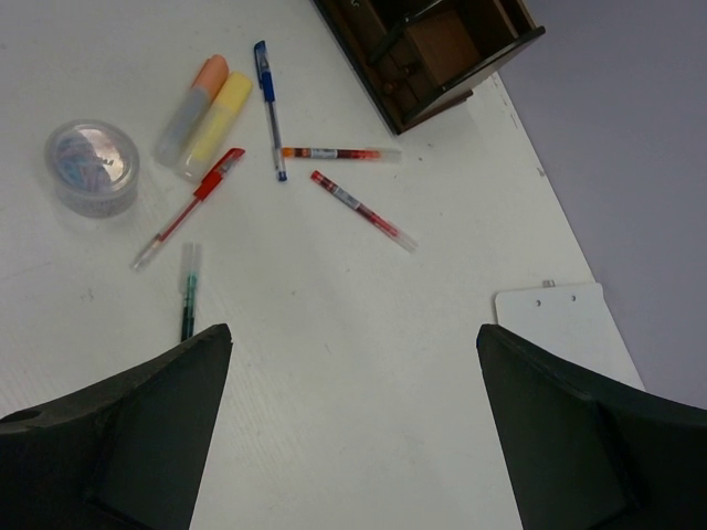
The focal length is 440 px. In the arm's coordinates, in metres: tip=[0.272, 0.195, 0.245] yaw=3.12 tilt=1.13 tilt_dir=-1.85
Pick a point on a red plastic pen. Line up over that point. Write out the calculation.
Red plastic pen: pixel (212, 179)
Spot straight below the gripper: (214, 356)
Gap right in the image ≈ -0.012 m
Gap up in the image ≈ 0.157 m
Image right, in the arm's axes = (cos(yaw), sin(yaw)) = (cos(3.12), sin(3.12)) = (-1.000, 0.022)
Image up, in the arm's axes = (-sin(yaw), cos(yaw)) = (-0.022, -1.000)
Move = gap right × image right + gap up × image up = -0.012 × (-1.000, 0.022) + 0.157 × (-0.022, -1.000) = (0.009, -0.157) m
Goal = tip + move = (0.272, 0.195) + (0.009, -0.157) = (0.281, 0.038) m
Length of the move = √(0.009² + (-0.157)²) = 0.157 m
Lined up already (within 0.02 m)? 0.157 ≥ 0.02, so no
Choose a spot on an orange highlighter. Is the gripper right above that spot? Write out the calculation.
Orange highlighter: pixel (212, 76)
Spot straight below the gripper: (214, 356)
Gap right in the image ≈ -0.021 m
Gap up in the image ≈ 0.252 m
Image right, in the arm's axes = (cos(yaw), sin(yaw)) = (cos(3.12), sin(3.12)) = (-1.000, 0.022)
Image up, in the arm's axes = (-sin(yaw), cos(yaw)) = (-0.022, -1.000)
Move = gap right × image right + gap up × image up = -0.021 × (-1.000, 0.022) + 0.252 × (-0.022, -1.000) = (0.015, -0.252) m
Goal = tip + move = (0.272, 0.195) + (0.015, -0.252) = (0.287, -0.057) m
Length of the move = √(0.015² + (-0.252)²) = 0.252 m
Lined up (within 0.02 m)? 0.252 ≥ 0.02, so no
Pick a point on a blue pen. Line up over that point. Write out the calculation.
Blue pen: pixel (261, 52)
Spot straight below the gripper: (214, 356)
Gap right in the image ≈ 0.024 m
Gap up in the image ≈ 0.303 m
Image right, in the arm's axes = (cos(yaw), sin(yaw)) = (cos(3.12), sin(3.12)) = (-1.000, 0.022)
Image up, in the arm's axes = (-sin(yaw), cos(yaw)) = (-0.022, -1.000)
Move = gap right × image right + gap up × image up = 0.024 × (-1.000, 0.022) + 0.303 × (-0.022, -1.000) = (-0.031, -0.302) m
Goal = tip + move = (0.272, 0.195) + (-0.031, -0.302) = (0.241, -0.107) m
Length of the move = √((-0.031)² + (-0.302)²) = 0.304 m
Lined up already (within 0.02 m)? 0.304 ≥ 0.02, so no
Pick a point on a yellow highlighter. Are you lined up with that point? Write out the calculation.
Yellow highlighter: pixel (222, 115)
Spot straight below the gripper: (214, 356)
Gap right in the image ≈ -0.010 m
Gap up in the image ≈ 0.218 m
Image right, in the arm's axes = (cos(yaw), sin(yaw)) = (cos(3.12), sin(3.12)) = (-1.000, 0.022)
Image up, in the arm's axes = (-sin(yaw), cos(yaw)) = (-0.022, -1.000)
Move = gap right × image right + gap up × image up = -0.010 × (-1.000, 0.022) + 0.218 × (-0.022, -1.000) = (0.005, -0.218) m
Goal = tip + move = (0.272, 0.195) + (0.005, -0.218) = (0.277, -0.023) m
Length of the move = √(0.005² + (-0.218)²) = 0.218 m
Lined up (within 0.02 m)? 0.218 ≥ 0.02, so no
